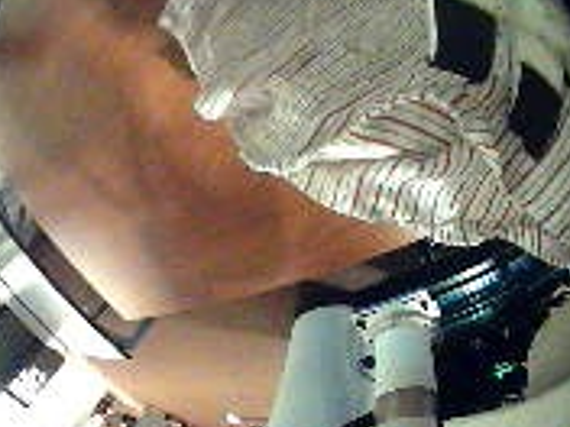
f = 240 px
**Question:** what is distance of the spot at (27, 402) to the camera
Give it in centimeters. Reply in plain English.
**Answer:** In this image, the depth of the spot at (27, 402) is roughly 214.6 centimeters.

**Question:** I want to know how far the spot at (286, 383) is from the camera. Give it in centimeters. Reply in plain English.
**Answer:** Looking through the camera, the spot at (286, 383) is about 94.4 centimeters away.

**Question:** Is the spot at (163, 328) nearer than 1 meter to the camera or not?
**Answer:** No

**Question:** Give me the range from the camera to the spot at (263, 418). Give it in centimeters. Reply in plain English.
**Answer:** Seen from the camera, the spot at (263, 418) lies at a depth of 259.8 centimeters.

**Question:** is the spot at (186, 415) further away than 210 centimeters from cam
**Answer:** Yes

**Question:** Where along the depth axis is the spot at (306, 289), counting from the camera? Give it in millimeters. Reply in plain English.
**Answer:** The spot at (306, 289) appears at a camera distance of 1301 millimeters.

